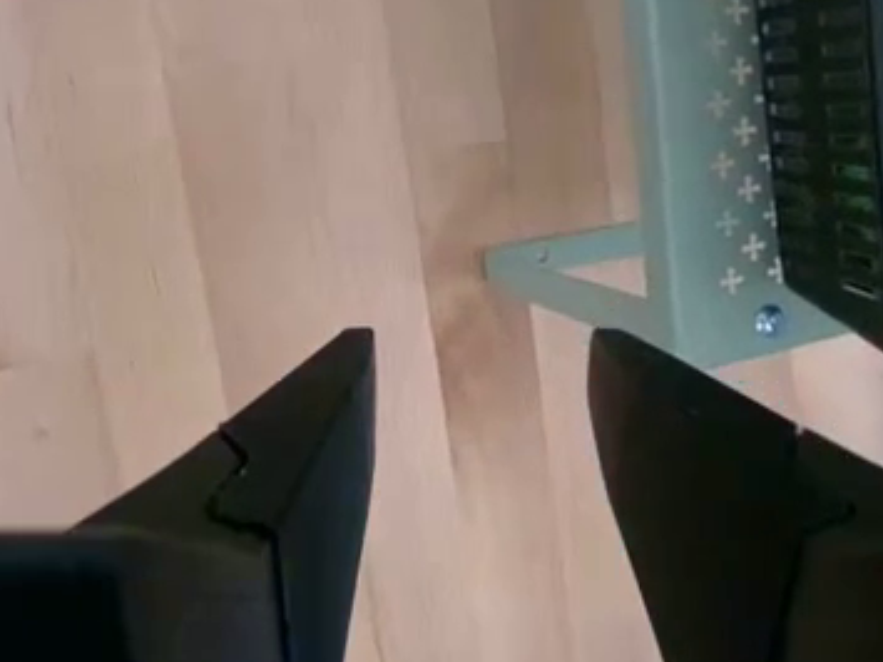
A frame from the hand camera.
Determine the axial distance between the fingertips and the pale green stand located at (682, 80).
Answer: Around 11.4cm
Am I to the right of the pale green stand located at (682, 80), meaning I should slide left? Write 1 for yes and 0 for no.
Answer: 0
